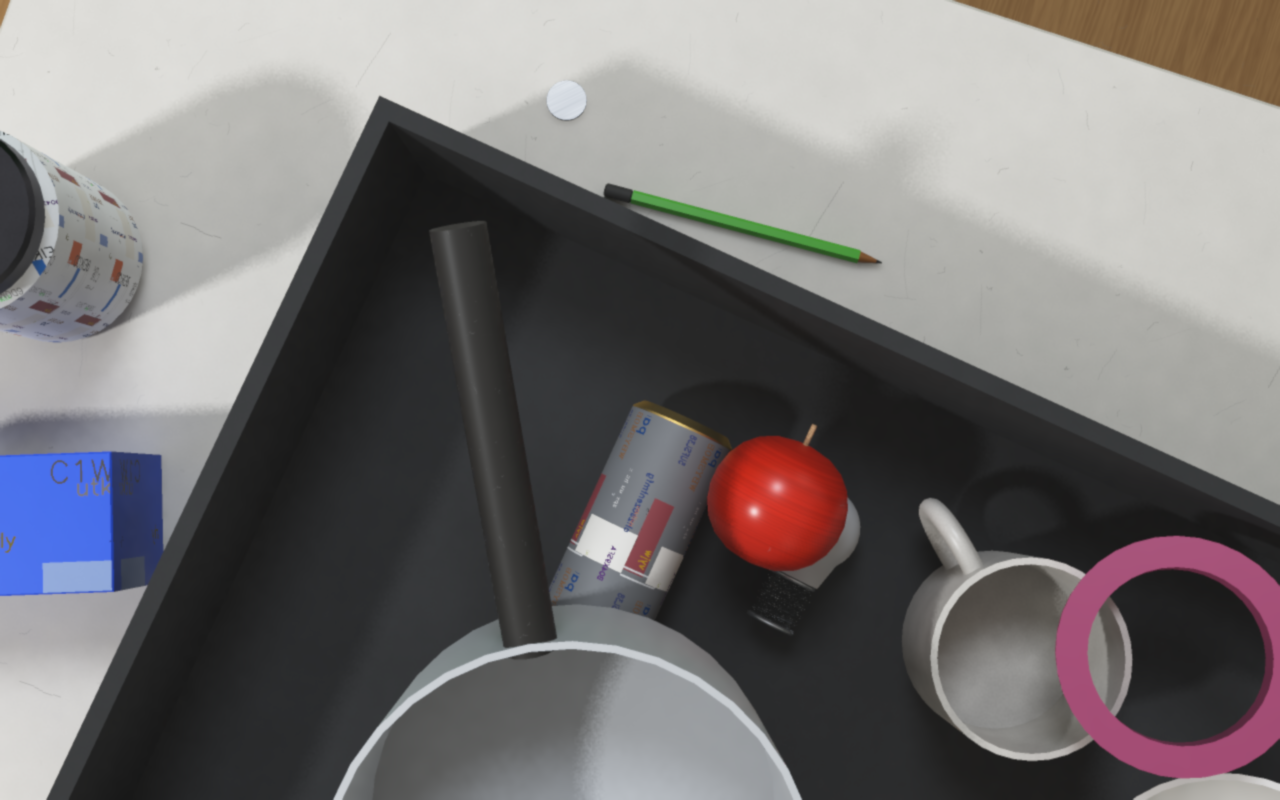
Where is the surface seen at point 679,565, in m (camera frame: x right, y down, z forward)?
(0.019, 0.080, 0.773)

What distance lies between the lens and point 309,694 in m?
0.799

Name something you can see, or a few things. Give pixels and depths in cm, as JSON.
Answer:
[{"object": "can", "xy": [641, 513], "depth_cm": 75.1}]

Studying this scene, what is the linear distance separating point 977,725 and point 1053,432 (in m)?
0.169

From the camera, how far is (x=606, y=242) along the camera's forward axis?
29.97 inches

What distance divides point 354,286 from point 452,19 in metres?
0.155

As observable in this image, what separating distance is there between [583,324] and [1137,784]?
360 millimetres

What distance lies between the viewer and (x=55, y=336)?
0.782 metres

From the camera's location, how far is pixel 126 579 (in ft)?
2.449

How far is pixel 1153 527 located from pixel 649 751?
10.98 inches

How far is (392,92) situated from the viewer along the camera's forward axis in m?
0.819

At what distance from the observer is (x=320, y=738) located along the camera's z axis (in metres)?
0.798

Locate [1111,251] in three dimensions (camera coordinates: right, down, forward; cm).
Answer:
(24.0, -7.6, 81.4)

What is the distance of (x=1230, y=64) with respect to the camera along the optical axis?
1701 mm

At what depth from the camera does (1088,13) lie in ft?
5.591
